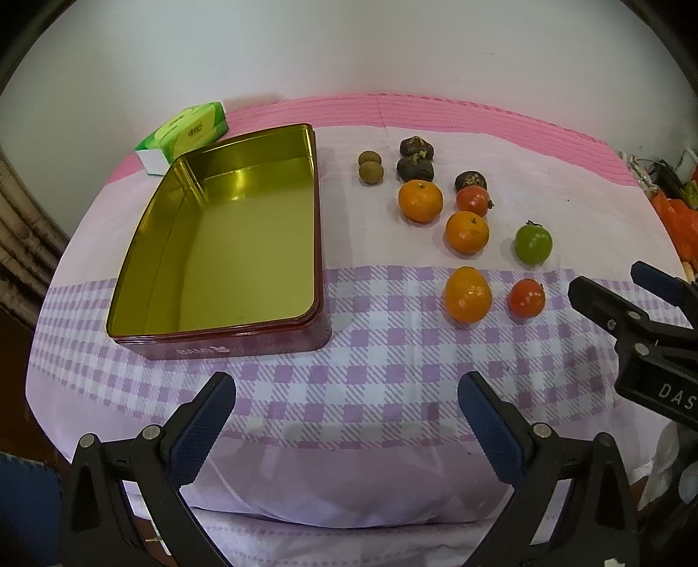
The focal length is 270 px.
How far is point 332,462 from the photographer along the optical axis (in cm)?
14.4

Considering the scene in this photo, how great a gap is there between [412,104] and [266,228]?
1.144 ft

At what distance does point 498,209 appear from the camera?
0.24 meters

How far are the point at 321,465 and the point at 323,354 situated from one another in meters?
0.07

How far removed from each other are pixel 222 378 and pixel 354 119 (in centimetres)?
38.8

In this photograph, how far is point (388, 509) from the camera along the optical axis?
0.12 meters

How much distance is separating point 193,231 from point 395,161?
23.7 centimetres

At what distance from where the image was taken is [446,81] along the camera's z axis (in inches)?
13.84

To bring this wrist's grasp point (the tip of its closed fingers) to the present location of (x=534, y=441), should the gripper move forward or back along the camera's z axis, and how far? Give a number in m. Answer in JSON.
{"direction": "back", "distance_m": 0.073}

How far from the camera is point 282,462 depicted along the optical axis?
0.14 meters

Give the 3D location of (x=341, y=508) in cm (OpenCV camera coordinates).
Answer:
(-0.3, 13.1, 12.8)

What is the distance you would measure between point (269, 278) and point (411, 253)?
0.386ft

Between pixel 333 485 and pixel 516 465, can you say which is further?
pixel 333 485

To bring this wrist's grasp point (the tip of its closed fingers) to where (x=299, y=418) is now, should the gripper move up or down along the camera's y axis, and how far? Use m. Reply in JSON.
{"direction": "down", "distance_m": 0.044}

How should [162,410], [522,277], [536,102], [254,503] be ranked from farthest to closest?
[536,102]
[522,277]
[162,410]
[254,503]

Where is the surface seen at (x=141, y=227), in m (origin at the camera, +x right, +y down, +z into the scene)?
(-0.195, -0.064, 0.193)

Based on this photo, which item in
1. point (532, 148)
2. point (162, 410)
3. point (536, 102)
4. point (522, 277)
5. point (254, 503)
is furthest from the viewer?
point (536, 102)

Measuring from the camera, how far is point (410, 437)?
0.15m

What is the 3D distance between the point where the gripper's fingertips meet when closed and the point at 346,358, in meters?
0.05

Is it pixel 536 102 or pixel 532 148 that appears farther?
pixel 536 102

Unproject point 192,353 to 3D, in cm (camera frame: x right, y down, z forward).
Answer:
(-11.2, 4.2, 16.8)

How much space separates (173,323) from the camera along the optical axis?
0.20m

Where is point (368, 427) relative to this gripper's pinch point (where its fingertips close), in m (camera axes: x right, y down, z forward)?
(0.014, 0.048, 0.024)

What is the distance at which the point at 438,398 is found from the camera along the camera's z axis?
0.16m

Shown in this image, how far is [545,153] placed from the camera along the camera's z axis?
12.07 inches

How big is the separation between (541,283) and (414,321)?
0.13 metres

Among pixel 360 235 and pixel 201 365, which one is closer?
pixel 201 365
